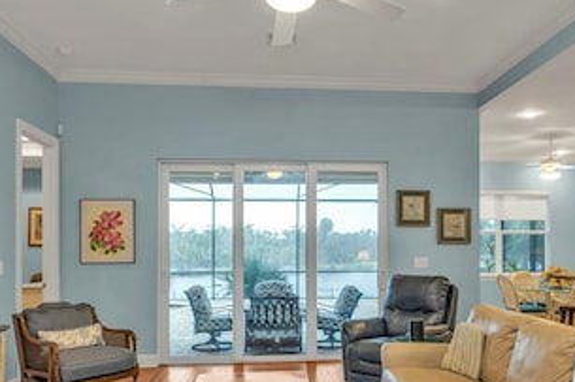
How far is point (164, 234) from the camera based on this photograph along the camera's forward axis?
5.54 metres

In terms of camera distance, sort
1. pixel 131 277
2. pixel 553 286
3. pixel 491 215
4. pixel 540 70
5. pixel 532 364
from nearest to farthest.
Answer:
1. pixel 532 364
2. pixel 540 70
3. pixel 131 277
4. pixel 553 286
5. pixel 491 215

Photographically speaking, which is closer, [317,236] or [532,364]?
[532,364]

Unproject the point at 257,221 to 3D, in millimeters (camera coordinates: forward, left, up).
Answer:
(5662, 310, -353)

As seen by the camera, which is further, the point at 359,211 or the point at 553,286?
the point at 553,286

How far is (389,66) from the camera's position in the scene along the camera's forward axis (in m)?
5.24

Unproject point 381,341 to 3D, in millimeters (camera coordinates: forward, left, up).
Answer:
(4210, -800, -1277)

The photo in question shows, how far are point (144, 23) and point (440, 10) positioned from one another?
2.28 m

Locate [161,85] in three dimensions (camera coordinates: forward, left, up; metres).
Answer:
(5.61, 1.28, 1.06)

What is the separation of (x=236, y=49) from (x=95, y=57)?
136 cm

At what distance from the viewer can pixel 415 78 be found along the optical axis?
5.56 metres

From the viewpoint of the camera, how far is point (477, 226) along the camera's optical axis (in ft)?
18.8

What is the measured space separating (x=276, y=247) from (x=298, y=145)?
1123 millimetres

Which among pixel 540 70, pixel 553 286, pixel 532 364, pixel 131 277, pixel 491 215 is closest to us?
pixel 532 364

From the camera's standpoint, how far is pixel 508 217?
8.85 meters

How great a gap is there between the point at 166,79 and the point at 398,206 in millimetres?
2779

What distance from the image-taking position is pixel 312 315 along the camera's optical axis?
18.2ft

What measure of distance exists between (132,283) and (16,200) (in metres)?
1.43

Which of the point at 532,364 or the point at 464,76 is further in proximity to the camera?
the point at 464,76

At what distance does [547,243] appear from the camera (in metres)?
8.75

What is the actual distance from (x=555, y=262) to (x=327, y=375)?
5773 millimetres

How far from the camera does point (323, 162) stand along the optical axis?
5685mm

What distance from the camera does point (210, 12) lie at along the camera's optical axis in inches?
160
